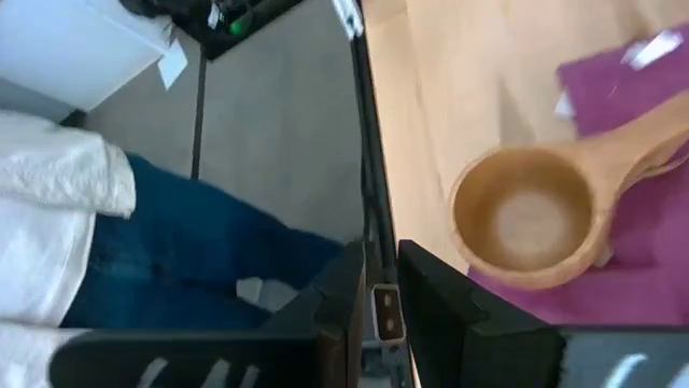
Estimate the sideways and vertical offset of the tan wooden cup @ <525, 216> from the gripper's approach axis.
12.4 cm right, 5.4 cm down
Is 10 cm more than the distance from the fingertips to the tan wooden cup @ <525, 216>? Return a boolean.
False
